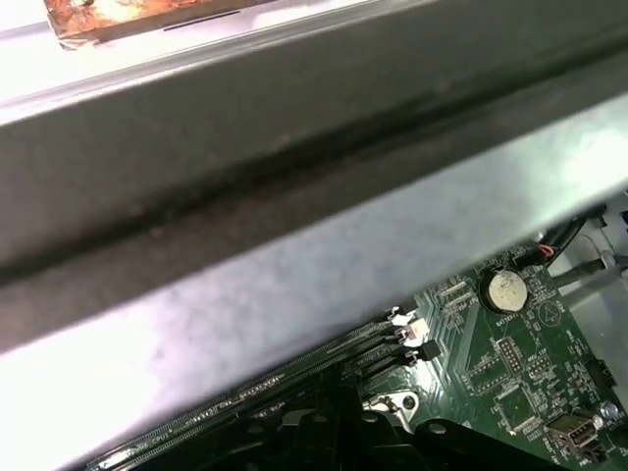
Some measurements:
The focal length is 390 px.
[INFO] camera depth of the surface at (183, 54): 215 mm.
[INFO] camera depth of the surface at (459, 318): 183 mm.
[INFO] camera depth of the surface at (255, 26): 226 mm.
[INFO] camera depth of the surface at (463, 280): 186 mm.
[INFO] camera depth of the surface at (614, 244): 223 mm.
